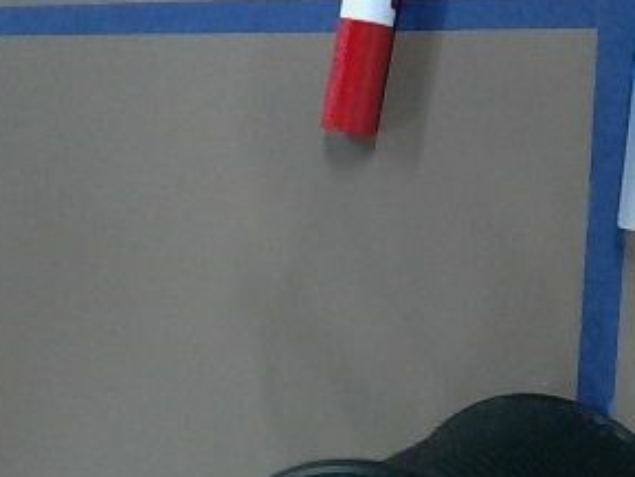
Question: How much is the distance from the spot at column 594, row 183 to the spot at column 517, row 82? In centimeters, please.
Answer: 3.4

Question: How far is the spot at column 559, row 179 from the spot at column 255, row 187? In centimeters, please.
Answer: 9.4

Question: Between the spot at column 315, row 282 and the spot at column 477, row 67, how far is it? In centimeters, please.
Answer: 7.8

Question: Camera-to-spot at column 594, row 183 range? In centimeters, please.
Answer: 25.4

